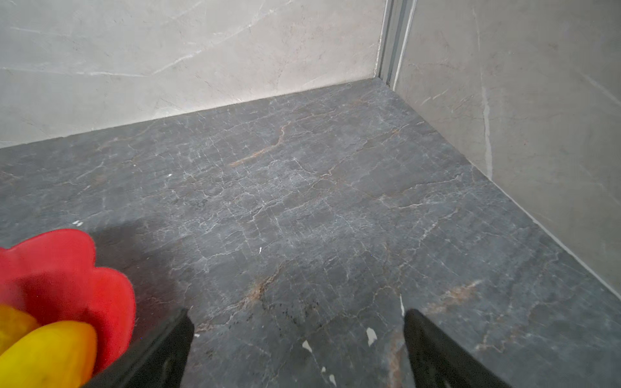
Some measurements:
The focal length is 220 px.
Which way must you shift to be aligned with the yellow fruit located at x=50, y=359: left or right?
Left.
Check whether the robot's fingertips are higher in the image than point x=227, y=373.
Yes.
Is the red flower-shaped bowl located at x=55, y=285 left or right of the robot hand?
Left.
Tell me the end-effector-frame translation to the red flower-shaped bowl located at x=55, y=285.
7.9 inches left, 2.3 inches down, 2.7 inches forward.
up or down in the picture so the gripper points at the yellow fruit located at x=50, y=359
Down.
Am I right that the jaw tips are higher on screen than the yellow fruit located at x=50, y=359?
Yes.
